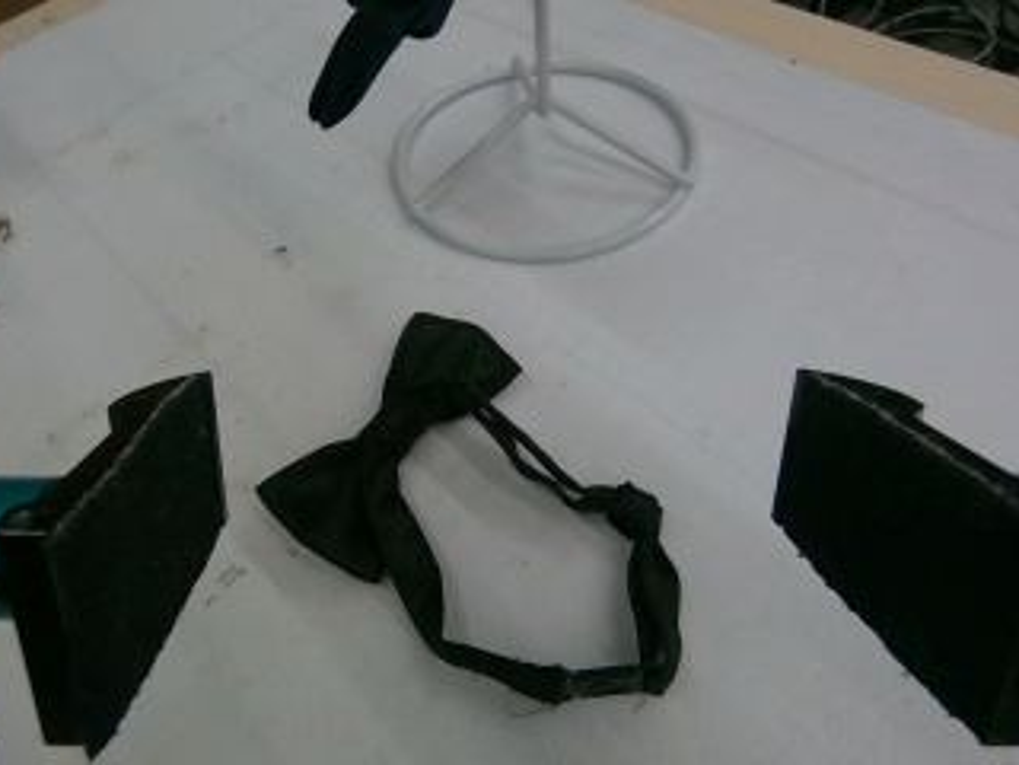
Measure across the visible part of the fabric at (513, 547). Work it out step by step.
Real size ≈ 11.5 cm
Edge pixels: (373, 418), (663, 686)
Apparent size = √((663 − 373)² + (686 − 418)²) = 395 px
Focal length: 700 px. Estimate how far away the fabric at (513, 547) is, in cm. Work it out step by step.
Distance = focal length × real size / apparent size = 700 × 11.5 / 395 = 20.4 cm
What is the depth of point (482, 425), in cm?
24.1
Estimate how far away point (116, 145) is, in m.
0.373
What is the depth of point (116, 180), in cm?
35.5
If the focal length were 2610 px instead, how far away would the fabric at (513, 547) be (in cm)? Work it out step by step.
Distance = focal length × real size / apparent size = 2610 × 11.5 / 395 = 76.0 cm
